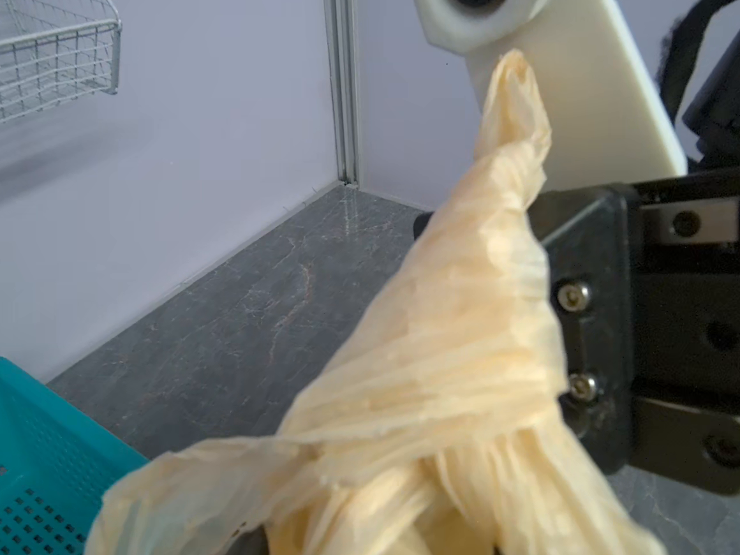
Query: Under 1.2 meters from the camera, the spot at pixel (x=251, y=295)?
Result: yes
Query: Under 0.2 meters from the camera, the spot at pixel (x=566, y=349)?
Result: yes
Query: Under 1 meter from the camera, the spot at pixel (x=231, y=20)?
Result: yes
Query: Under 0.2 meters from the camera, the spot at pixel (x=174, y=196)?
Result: no
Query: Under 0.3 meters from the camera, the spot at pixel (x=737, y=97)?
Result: yes
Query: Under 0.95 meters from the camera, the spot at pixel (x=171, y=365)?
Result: yes
